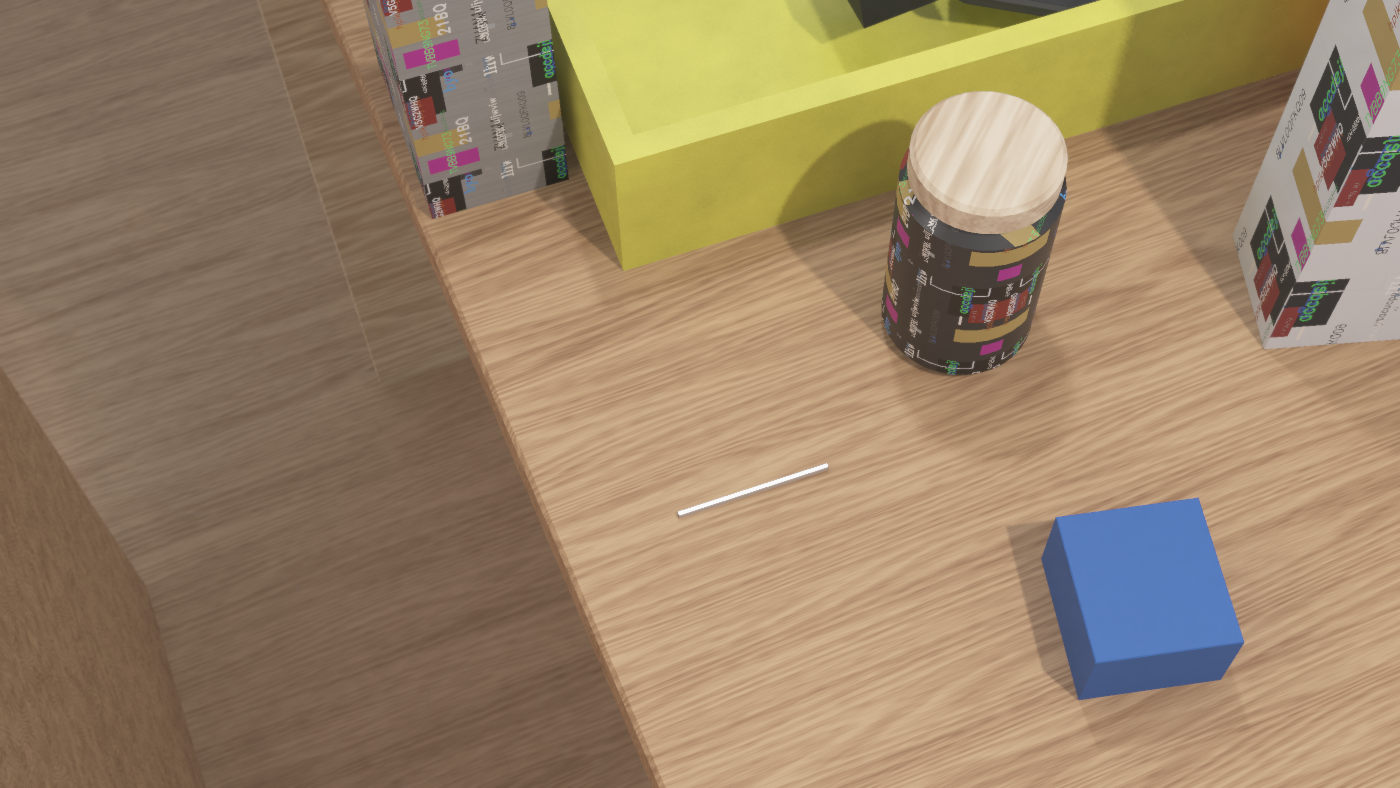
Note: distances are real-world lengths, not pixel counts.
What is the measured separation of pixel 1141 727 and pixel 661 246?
28.1 cm

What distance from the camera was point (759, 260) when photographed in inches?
31.28

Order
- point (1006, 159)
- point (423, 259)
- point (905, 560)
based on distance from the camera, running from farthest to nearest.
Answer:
point (423, 259)
point (905, 560)
point (1006, 159)

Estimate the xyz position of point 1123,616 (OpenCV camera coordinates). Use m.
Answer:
(0.155, 0.081, 0.668)

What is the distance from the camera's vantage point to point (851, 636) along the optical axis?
70.6cm

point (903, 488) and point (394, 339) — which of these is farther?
point (394, 339)

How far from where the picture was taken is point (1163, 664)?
2.200ft

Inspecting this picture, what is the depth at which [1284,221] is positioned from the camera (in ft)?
2.40

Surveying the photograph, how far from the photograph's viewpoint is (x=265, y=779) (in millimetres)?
1659

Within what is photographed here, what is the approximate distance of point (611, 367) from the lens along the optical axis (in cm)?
76.8

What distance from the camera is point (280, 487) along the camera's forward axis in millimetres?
1809

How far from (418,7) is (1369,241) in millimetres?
375

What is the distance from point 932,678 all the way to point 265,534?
1.20 metres

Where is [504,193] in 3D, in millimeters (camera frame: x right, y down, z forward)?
(-87, -89, 809)

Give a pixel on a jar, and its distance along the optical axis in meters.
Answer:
(973,231), 0.675 meters

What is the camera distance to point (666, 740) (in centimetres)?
68.5

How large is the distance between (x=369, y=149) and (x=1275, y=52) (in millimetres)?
912

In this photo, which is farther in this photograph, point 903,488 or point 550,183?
point 550,183
